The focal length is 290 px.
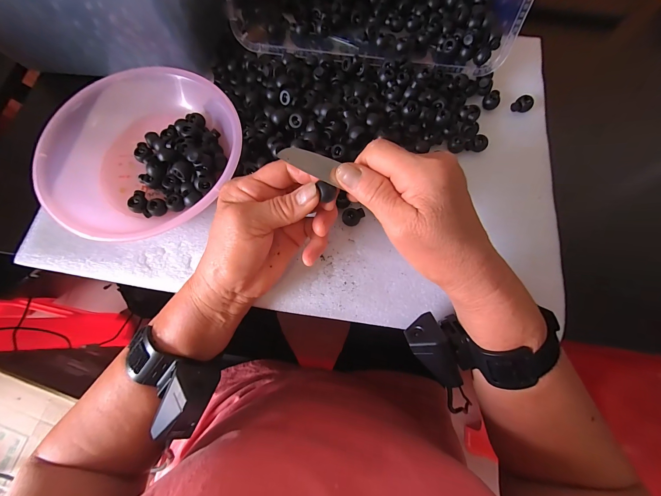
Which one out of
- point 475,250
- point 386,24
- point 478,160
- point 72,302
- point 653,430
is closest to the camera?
point 475,250

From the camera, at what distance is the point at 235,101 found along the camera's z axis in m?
0.318

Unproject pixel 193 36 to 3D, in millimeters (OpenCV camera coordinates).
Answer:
(-144, -222, 303)

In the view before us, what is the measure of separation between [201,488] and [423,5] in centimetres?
51.8

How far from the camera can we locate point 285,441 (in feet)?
0.741

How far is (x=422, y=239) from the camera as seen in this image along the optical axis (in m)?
0.178

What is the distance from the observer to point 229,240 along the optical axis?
0.208 metres

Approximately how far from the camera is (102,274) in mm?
281

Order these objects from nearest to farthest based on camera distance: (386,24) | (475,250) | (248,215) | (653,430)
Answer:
(475,250) < (248,215) < (386,24) < (653,430)

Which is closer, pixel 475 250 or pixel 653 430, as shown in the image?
pixel 475 250

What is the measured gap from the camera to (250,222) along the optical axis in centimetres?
20.6

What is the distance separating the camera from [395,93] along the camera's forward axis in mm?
308

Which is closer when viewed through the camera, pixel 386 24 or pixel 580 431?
pixel 580 431

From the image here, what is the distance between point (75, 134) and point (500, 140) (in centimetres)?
46.9

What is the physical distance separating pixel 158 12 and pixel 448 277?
1.130 feet

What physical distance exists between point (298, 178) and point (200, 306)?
0.130 metres

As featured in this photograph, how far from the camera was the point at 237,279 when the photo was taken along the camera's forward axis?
22.1 cm

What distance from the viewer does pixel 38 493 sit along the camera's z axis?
0.693 ft

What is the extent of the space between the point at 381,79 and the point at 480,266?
0.787 feet

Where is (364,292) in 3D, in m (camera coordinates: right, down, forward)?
(0.032, 0.042, 0.271)

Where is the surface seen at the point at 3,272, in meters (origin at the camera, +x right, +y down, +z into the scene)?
(-0.675, 0.050, 0.593)

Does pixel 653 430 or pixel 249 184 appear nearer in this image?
pixel 249 184

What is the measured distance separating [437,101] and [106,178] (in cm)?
36.4
